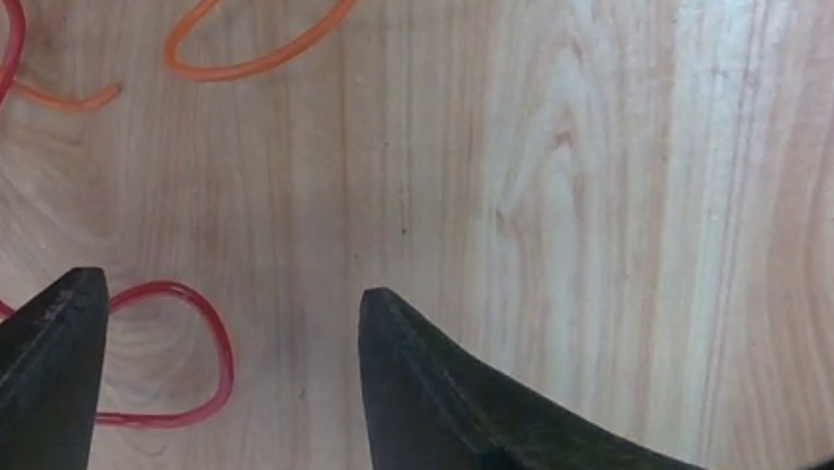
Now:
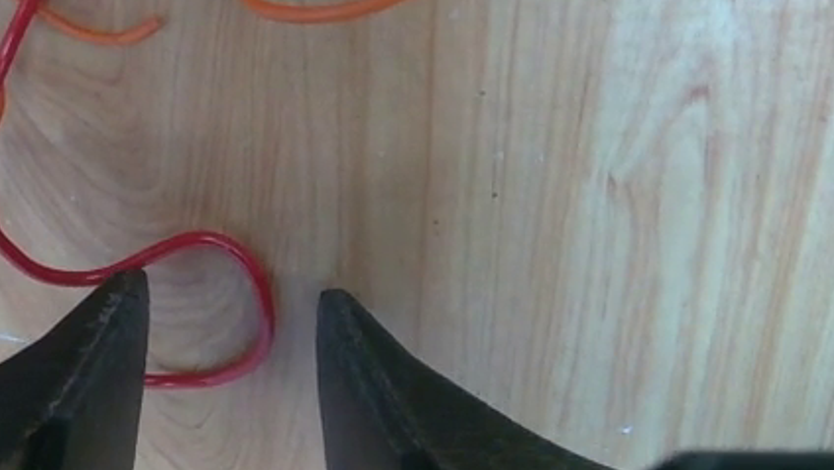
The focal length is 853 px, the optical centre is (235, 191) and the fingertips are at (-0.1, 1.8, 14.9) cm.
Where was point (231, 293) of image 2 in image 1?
[185, 327]
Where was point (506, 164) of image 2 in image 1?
[411, 203]
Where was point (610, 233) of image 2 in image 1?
[503, 261]
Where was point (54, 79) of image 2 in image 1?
[25, 142]
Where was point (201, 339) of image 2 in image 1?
[159, 370]
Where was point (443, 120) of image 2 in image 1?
[356, 168]
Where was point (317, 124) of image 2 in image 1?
[251, 174]
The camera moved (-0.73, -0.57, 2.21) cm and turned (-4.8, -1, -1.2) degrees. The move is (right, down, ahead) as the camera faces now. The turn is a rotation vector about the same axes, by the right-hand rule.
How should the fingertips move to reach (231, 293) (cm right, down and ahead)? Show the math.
Match in image 1: (185, 327)
Lens distortion: small
Corrected for the turn = (185, 327) rotated by (4.8, 1, 1.2) degrees = (198, 254)
Disparity in y = 254 - 293 = -39 px
Pixels from centre = 254 - 191 = 63 px
Depth = (focal length × move down - pixels from centre × move ahead) / disparity = (853 × (-0.57) - 63 × 2.21) / (-39) = (-486.21 - 139.23) / (-39) = -625.44 / (-39) = 16.0 cm
Right of the camera = (x - centre x) × depth / focal length = (231 - 235) × 16.0 / 853 = -0.1 cm
Down from the camera = (y - centre y) × depth / focal length = (293 - 191) × 16.0 / 853 = 1.9 cm
From the fingertips = (right, down, depth) - fingertips = (-0.1, 1.9, 16.0) - (-0.1, 1.8, 14.9) = (0.0, 0.1, 1.1) cm
Between the fingers? maybe
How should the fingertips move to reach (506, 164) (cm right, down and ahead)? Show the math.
Match in image 1: (411, 203)
Lens distortion: small
Corrected for the turn = (411, 203) rotated by (4.8, 1, 1.2) degrees = (427, 135)
Disparity in x = 427 - 506 = -79 px
Pixels from centre = 427 - 235 = 192 px
Depth = (focal length × move right - pixels from centre × move ahead) / disparity = (853 × (-0.73) - 192 × 2.21) / (-79) = (-622.69 - 424.32) / (-79) = -1047.01 / (-79) = 13.3 cm
Right of the camera = (x - centre x) × depth / focal length = (506 - 235) × 13.3 / 853 = 4.2 cm
Down from the camera = (y - centre y) × depth / focal length = (164 - 191) × 13.3 / 853 = -0.4 cm
From the fingertips = (right, down, depth) - fingertips = (4.2, -0.4, 13.3) - (-0.1, 1.8, 14.9) = (4.3, -2.2, -1.6) cm
Between the fingers? no
